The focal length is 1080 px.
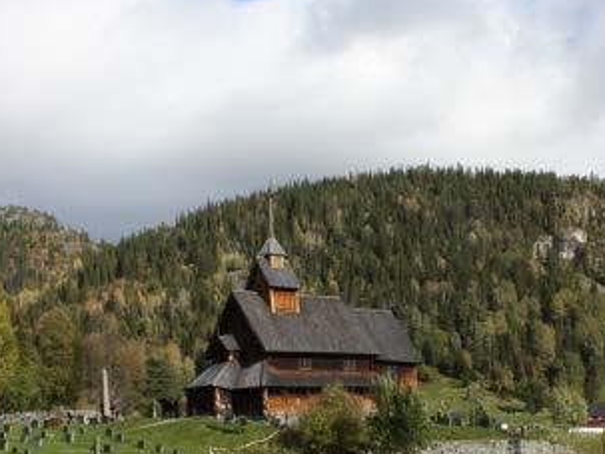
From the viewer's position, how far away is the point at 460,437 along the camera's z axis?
75.9 meters

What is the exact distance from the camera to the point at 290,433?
67029 mm

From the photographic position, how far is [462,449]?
6995 cm

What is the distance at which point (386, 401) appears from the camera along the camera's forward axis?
59933 millimetres

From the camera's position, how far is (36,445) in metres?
60.8

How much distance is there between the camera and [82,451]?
200 feet

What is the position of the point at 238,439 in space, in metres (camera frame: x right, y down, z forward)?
(-4.06, 13.57, 69.22)

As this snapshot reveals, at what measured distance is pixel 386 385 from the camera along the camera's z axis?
203 ft

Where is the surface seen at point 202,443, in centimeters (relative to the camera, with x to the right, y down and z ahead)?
(-630, 1369, 6862)

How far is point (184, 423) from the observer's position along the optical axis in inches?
2966

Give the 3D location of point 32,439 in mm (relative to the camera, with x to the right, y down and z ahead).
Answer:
(-15782, 12454, 64020)

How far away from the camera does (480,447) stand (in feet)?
233
